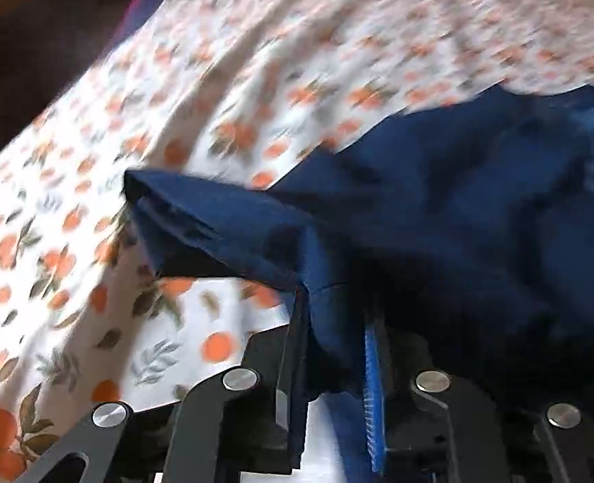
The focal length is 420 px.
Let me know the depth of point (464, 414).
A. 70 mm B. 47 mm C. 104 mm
A
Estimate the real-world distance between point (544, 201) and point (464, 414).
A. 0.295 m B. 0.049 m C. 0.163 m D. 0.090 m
A
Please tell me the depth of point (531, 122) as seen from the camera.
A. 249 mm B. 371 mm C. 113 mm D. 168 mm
B
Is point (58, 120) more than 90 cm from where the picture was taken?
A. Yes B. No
B
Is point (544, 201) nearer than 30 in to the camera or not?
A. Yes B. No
A
